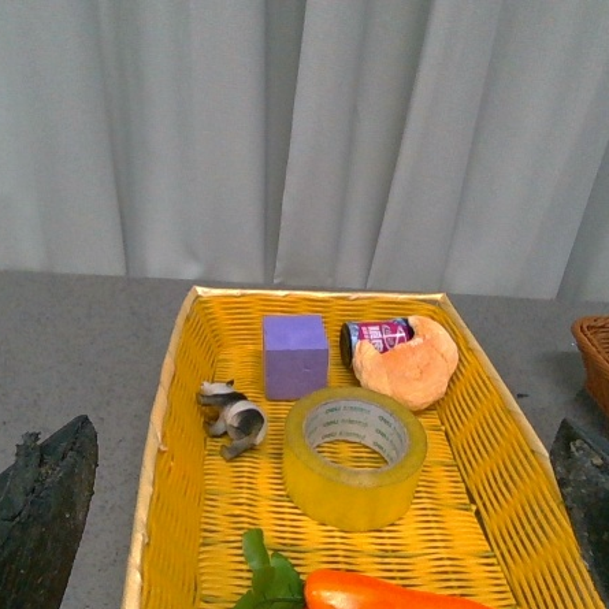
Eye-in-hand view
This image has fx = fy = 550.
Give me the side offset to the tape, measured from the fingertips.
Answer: Estimate: 4.5 centimetres right.
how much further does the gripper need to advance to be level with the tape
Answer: The tape: 19.8 centimetres.
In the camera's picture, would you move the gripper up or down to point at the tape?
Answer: Down from the camera's view.
